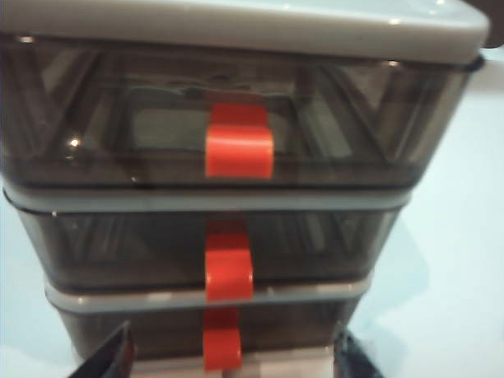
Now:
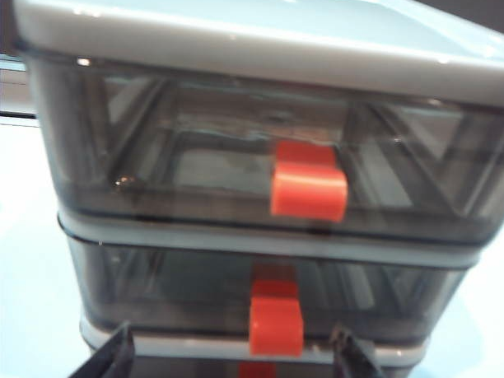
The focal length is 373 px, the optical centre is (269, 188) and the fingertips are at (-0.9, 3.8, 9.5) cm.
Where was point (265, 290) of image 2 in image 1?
[218, 244]
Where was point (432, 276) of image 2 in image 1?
[372, 217]
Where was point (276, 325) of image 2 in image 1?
[228, 275]
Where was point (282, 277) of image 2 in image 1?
[233, 229]
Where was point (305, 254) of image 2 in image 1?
[249, 209]
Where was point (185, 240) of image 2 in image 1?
[134, 205]
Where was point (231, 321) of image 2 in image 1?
[190, 274]
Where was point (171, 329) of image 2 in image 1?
[133, 286]
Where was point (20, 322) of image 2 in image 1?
out of view
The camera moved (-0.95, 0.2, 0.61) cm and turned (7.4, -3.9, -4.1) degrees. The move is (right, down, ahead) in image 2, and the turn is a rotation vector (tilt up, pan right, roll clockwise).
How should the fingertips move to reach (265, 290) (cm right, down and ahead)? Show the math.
Match in image 1: (218, 244)
Lens distortion: small
With the camera's turn undone = (218, 244) rotated by (-7.4, 3.9, 4.1) degrees = (237, 291)
Shift in x = 237 - 265 = -28 px
Pixels from centre = 237 - 269 = -32 px
Depth = (focal length * move right - pixels from centre * move ahead) / shift = (373 * (-0.95) - (-32) * 0.61) / (-28) = (-354.35 - (-19.52)) / (-28) = -334.83 / (-28) = 12.0 cm
Right of the camera = (x - centre x) * depth / focal length = (265 - 269) * 12.0 / 373 = -0.1 cm
Down from the camera = (y - centre y) * depth / focal length = (290 - 188) * 12.0 / 373 = 3.3 cm
From the fingertips = (right, down, depth) - fingertips = (-0.1, 3.3, 12.0) - (-0.9, 3.8, 9.5) = (0.8, -0.5, 2.5) cm
Between the fingers? no
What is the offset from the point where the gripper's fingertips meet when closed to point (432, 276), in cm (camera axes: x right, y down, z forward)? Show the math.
Match in image 1: (372, 217)
Lens distortion: small
With the camera's turn undone = (372, 217) rotated by (-7.4, 3.9, 4.1) degrees = (398, 276)
Shift in x = 398 - 432 = -34 px
Pixels from centre = 398 - 269 = 129 px
Depth = (focal length * move right - pixels from centre * move ahead) / shift = (373 * (-0.95) - 129 * 0.61) / (-34) = (-354.35 - 78.69) / (-34) = -433.04 / (-34) = 12.7 cm
Right of the camera = (x - centre x) * depth / focal length = (432 - 269) * 12.7 / 373 = 5.5 cm
Down from the camera = (y - centre y) * depth / focal length = (276 - 188) * 12.7 / 373 = 3.0 cm
From the fingertips = (right, down, depth) - fingertips = (5.5, 3.0, 12.7) - (-0.9, 3.8, 9.5) = (6.4, -0.8, 3.2) cm
Between the fingers? no
